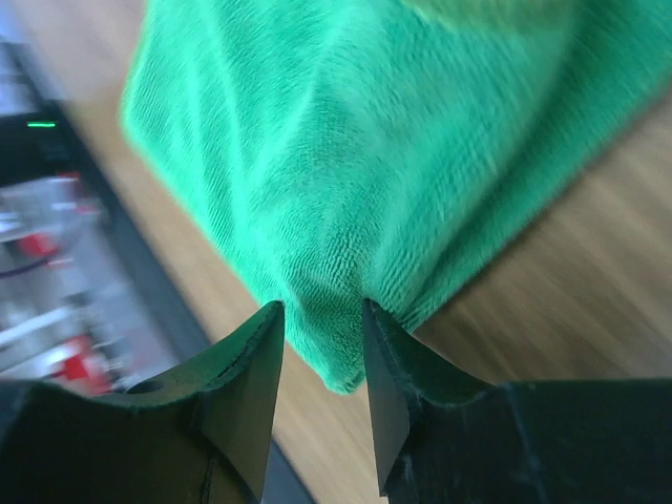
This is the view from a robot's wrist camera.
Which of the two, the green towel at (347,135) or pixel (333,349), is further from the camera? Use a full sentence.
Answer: Of the green towel at (347,135) and pixel (333,349), the one farther from the camera is pixel (333,349).
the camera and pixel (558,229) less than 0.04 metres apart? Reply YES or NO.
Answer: NO
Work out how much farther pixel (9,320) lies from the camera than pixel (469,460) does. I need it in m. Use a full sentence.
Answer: The difference in camera distance, pixel (9,320) minus pixel (469,460), is 1.598 metres.
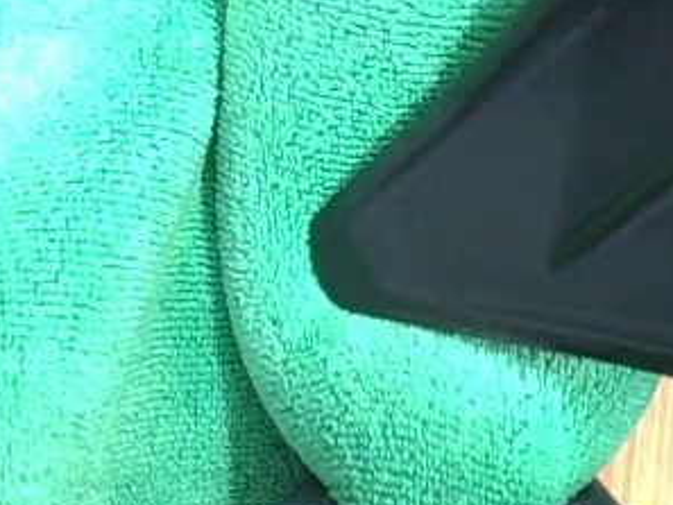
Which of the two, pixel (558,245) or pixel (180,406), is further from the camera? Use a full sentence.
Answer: Of pixel (558,245) and pixel (180,406), the one farther from the camera is pixel (180,406).
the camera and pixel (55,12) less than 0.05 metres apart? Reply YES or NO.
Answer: NO
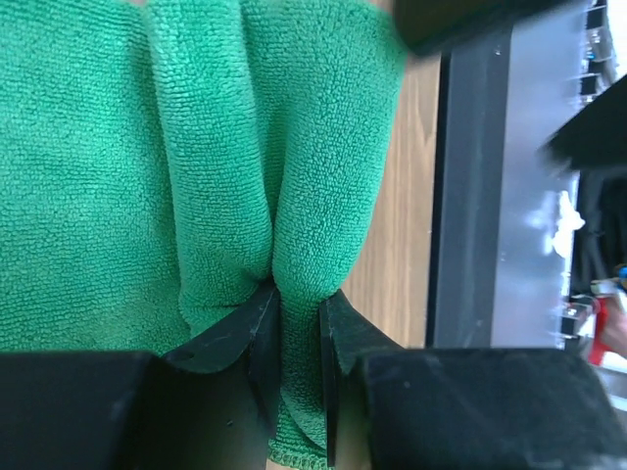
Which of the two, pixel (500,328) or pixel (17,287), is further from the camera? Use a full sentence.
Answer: Of pixel (500,328) and pixel (17,287), the one farther from the camera is pixel (500,328).
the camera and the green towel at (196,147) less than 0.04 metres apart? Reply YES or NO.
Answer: NO
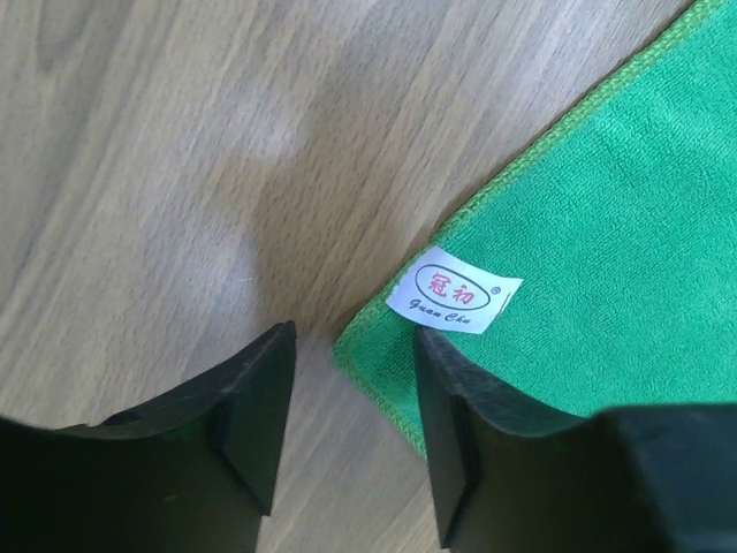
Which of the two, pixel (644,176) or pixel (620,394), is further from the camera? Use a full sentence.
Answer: Of pixel (644,176) and pixel (620,394), the one farther from the camera is pixel (620,394).
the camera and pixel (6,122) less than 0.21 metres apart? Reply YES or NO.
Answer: YES
